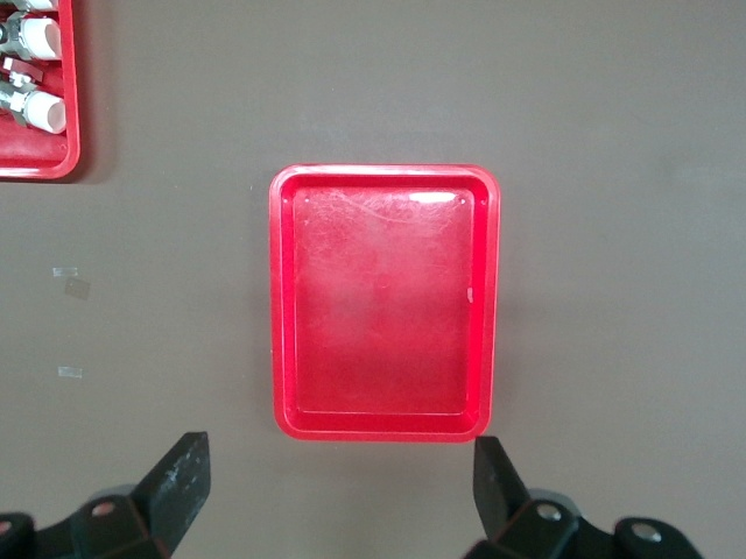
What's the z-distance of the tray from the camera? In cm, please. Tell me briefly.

Relative to the camera, the tray sits at a depth of 54 cm.

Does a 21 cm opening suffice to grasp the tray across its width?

No.

